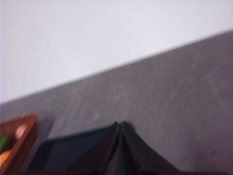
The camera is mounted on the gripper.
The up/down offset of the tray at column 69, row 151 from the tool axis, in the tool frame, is 21.5 cm down.
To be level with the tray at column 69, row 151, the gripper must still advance 20.9 cm.
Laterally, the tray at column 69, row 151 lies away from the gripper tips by 12.0 cm to the left.
